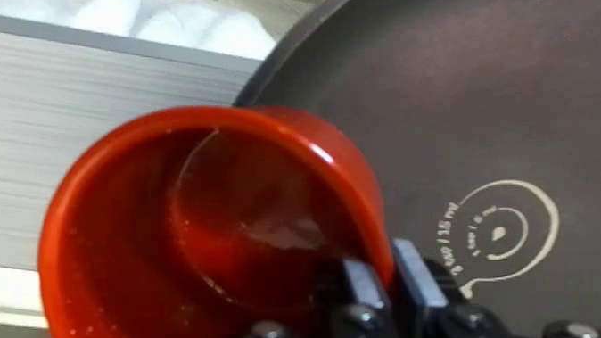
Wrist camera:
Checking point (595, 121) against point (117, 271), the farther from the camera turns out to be point (595, 121).
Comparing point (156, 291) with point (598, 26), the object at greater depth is point (598, 26).
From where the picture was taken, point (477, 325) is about 0.127 metres away.
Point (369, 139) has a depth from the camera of 0.307 metres.
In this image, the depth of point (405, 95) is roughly 0.302 metres.
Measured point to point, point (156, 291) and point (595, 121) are 0.226 metres apart.
